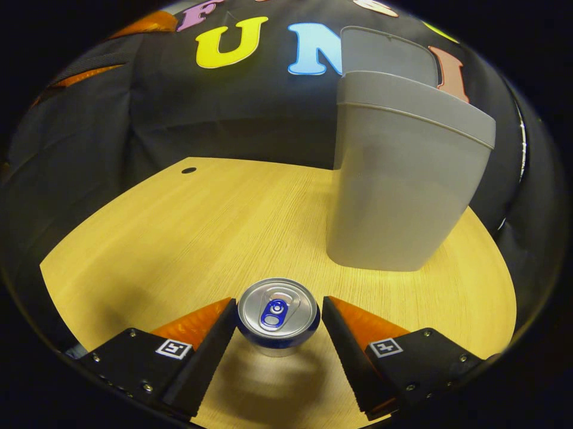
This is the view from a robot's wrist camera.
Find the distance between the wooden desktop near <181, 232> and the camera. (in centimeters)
30.6 centimeters.
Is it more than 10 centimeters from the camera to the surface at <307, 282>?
Yes.
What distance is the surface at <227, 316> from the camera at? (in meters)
0.112 meters.
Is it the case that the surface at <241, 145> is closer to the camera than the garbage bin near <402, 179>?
No.
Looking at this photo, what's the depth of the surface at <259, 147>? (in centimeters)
59.5 centimeters.
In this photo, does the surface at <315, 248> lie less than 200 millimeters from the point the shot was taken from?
No.
